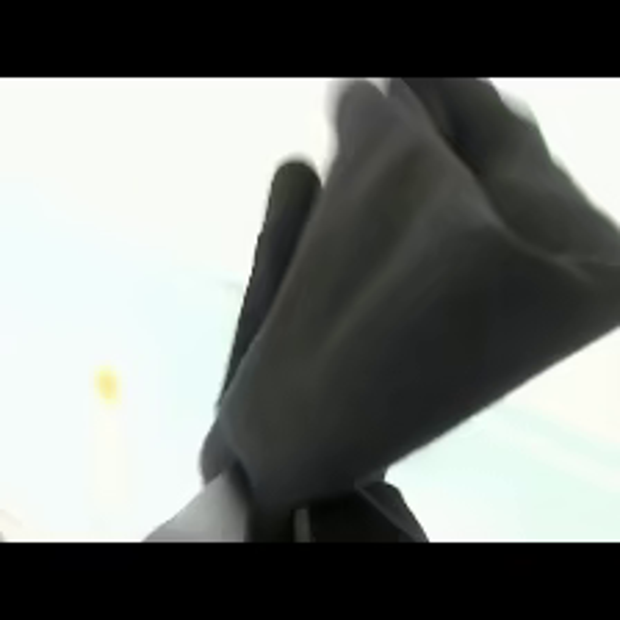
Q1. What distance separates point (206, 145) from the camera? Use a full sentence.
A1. The distance between the lens and point (206, 145) is 0.493 m.

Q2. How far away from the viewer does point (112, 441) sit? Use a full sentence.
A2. The distance between the lens and point (112, 441) is 0.582 m.

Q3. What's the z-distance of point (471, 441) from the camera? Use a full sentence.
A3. From where the picture was taken, point (471, 441) is about 0.401 m away.

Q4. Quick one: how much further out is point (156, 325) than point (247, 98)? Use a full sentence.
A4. Behind point (247, 98), at a greater camera distance, sits point (156, 325), by 0.075 m.

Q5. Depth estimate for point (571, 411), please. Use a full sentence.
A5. Point (571, 411) is at a depth of 0.370 m.

